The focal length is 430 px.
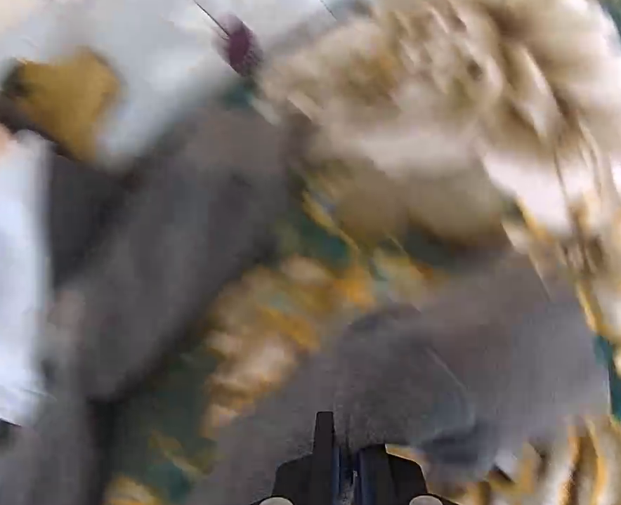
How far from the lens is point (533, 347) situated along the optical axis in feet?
0.37

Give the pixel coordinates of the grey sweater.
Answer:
[413, 371]

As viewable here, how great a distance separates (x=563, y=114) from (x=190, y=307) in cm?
22.7

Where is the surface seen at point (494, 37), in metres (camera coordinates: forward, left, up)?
(0.190, -0.091, 0.115)

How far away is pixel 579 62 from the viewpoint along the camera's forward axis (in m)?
0.16

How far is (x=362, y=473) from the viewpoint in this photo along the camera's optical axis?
86 millimetres

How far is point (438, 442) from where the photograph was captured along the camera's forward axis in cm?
10.8

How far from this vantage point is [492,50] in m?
0.19

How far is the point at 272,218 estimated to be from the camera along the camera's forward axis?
0.834ft

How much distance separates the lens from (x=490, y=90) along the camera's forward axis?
0.18 meters

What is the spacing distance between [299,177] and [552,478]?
0.677ft

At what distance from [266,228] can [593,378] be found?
19.1 cm

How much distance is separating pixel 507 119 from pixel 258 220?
150 mm

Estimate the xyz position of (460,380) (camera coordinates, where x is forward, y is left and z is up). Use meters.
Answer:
(0.112, -0.042, -0.035)

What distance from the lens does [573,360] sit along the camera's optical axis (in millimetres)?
112

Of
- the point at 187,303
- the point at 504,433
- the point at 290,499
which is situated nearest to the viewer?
the point at 290,499

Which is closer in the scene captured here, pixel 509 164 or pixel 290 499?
pixel 290 499

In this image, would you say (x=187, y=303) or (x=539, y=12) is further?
(x=187, y=303)
